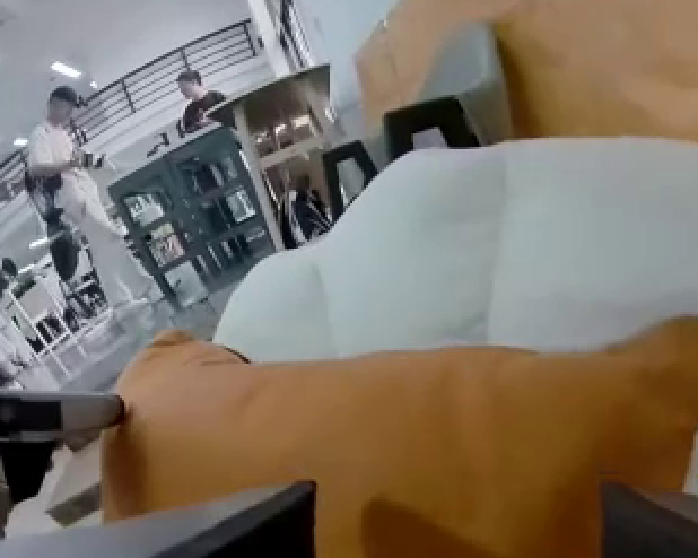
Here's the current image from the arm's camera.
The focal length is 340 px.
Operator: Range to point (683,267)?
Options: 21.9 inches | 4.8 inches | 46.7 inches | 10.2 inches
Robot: 4.8 inches
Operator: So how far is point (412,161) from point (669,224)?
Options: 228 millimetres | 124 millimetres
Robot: 228 millimetres
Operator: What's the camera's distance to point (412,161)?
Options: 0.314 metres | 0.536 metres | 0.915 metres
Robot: 0.314 metres
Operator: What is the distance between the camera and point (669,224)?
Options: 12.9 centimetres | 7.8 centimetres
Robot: 12.9 centimetres
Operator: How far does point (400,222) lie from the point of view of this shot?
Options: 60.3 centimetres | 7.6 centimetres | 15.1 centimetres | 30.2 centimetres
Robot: 30.2 centimetres
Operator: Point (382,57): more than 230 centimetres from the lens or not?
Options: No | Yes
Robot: No
